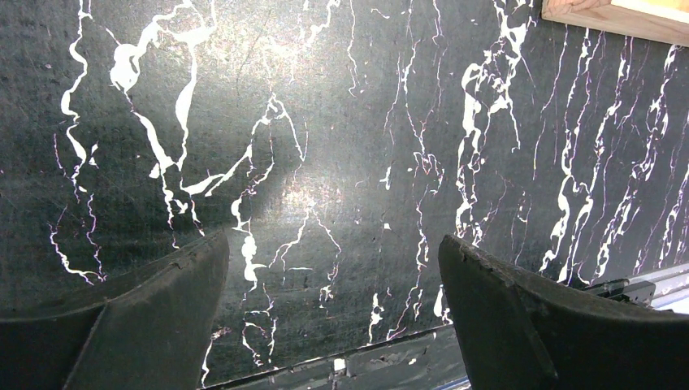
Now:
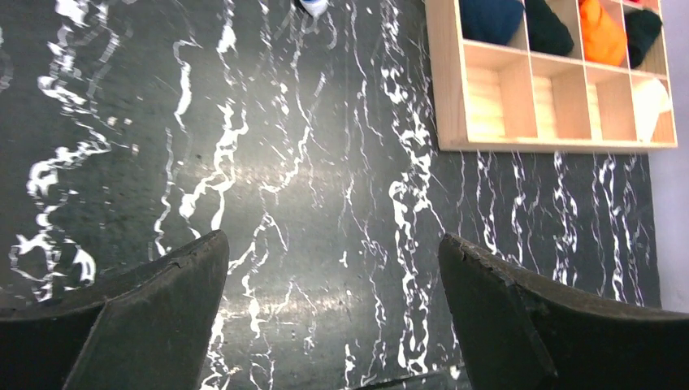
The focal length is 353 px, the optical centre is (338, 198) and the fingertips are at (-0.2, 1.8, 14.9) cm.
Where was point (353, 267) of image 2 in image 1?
[396, 190]
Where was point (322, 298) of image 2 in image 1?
[349, 233]
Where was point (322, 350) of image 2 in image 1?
[344, 302]
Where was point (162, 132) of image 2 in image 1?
out of view
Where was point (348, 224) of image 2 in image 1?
[399, 125]
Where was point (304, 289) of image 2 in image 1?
[325, 221]
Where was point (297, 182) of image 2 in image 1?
[328, 44]
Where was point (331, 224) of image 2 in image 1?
[374, 123]
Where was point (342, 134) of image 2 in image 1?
out of view
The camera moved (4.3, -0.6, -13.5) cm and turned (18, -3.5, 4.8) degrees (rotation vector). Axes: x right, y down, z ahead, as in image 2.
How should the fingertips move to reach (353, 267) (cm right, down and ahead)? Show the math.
In image 1: (396, 190)
Lens distortion: small
Without the rotation = (396, 190) rotated by (-18, 3.5, -4.8) degrees = (425, 298)
Shift in x = 425 - 353 = 72 px
Pixels from centre = 425 - 338 = 87 px
Depth = (focal length * move right - pixels from centre * move ahead) / shift = (353 * 4.3 - 87 * (-13.5)) / 72 = (1517.9 - (-1174.5)) / 72 = 2692.4 / 72 = 37.4 cm
Right of the camera = (x - centre x) * depth / focal length = (353 - 338) * 37.4 / 353 = 1.6 cm
Down from the camera = (y - centre y) * depth / focal length = (267 - 198) * 37.4 / 353 = 7.3 cm
Offset = (right, down, depth) - fingertips = (1.6, 7.3, 37.4) - (-0.2, 1.8, 14.9) = (1.8, 5.5, 22.5) cm
Would the fingertips close on that exact spot? no
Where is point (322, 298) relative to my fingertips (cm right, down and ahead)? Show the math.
In image 1: (349, 233)
Lens distortion: small
Without the rotation = (349, 233) rotated by (-18, 3.5, -4.8) degrees = (381, 351)
Shift in x = 381 - 322 = 59 px
Pixels from centre = 381 - 338 = 43 px
Depth = (focal length * move right - pixels from centre * move ahead) / shift = (353 * 4.3 - 43 * (-13.5)) / 59 = (1517.9 - (-580.5)) / 59 = 2098.4 / 59 = 35.6 cm
Right of the camera = (x - centre x) * depth / focal length = (322 - 338) * 35.6 / 353 = -1.6 cm
Down from the camera = (y - centre y) * depth / focal length = (298 - 198) * 35.6 / 353 = 10.1 cm
Offset = (right, down, depth) - fingertips = (-1.6, 10.1, 35.6) - (-0.2, 1.8, 14.9) = (-1.4, 8.3, 20.7) cm
Would the fingertips close on that exact spot? no
